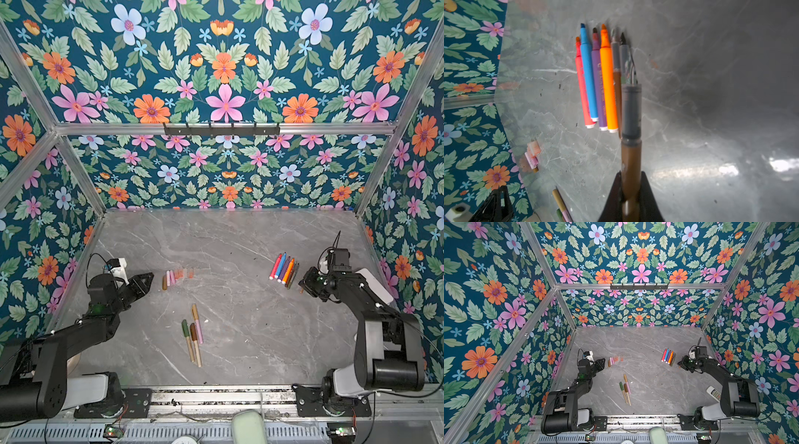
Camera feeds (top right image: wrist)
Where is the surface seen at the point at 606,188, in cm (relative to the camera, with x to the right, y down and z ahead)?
(-4.0, 13.3, 21.6)

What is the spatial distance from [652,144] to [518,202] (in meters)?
0.881

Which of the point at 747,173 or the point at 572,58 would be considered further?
the point at 572,58

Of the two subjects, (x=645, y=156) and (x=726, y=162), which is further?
(x=645, y=156)

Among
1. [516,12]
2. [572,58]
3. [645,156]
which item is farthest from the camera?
[516,12]

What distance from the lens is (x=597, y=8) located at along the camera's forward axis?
6.10 inches

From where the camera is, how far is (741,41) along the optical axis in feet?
0.291

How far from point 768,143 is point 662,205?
12.6cm

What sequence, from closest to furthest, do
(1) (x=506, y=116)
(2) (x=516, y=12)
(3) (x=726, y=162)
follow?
(3) (x=726, y=162), (2) (x=516, y=12), (1) (x=506, y=116)

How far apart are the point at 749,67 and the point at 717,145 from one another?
0.202 feet

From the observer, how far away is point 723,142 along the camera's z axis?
10.6 centimetres

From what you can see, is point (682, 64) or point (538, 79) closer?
point (682, 64)

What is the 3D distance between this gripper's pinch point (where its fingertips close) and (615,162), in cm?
10.2

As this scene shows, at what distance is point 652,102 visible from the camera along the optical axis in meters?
0.136

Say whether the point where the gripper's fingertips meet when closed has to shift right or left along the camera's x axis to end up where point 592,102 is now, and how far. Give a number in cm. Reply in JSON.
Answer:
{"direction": "left", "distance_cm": 5.1}

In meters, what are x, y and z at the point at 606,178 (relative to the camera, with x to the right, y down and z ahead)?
(-0.038, 0.113, 0.209)

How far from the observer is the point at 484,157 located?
2.010ft

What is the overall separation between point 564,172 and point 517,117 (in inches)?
12.39

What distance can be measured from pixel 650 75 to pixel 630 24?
0.186 ft

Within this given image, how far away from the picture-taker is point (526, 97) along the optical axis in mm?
360

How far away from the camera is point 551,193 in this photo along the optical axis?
39.2cm

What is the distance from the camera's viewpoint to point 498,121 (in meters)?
0.685

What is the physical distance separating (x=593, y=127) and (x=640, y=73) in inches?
4.66

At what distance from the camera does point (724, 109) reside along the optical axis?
10.1 centimetres

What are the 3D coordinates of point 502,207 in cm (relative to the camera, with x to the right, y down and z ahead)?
(-38.6, 28.4, 37.7)

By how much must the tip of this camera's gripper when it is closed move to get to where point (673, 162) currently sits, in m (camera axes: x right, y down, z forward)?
(0.048, 0.005, 0.040)

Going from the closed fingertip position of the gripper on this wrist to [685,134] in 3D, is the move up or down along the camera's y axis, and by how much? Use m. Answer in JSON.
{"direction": "up", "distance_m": 0.025}
